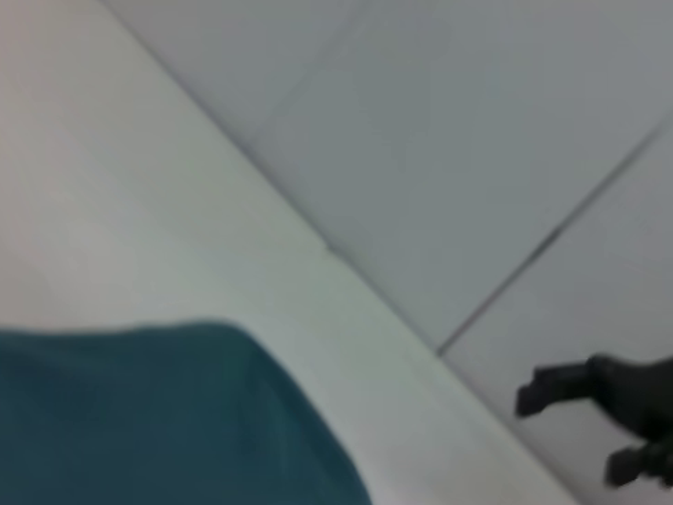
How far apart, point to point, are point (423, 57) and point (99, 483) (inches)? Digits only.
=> 27.5
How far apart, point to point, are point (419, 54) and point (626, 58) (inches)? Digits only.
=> 9.0
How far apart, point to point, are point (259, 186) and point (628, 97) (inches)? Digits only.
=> 16.8
